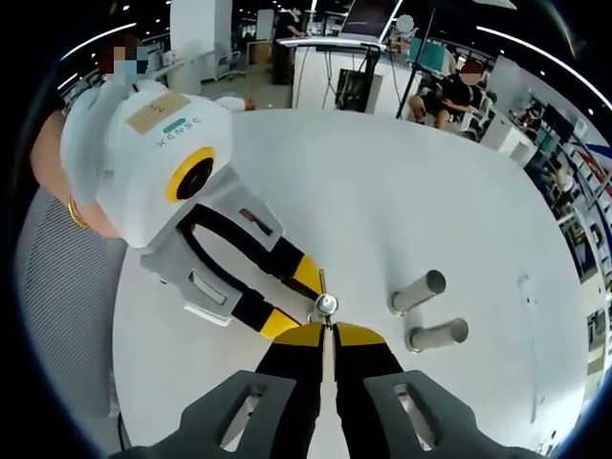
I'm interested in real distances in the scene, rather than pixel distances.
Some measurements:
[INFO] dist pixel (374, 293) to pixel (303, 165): 7.5 inches
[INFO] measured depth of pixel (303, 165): 10.7 inches
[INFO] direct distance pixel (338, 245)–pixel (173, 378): 8.5 inches
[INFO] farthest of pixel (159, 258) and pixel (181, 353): pixel (181, 353)
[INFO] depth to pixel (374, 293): 7.2 inches
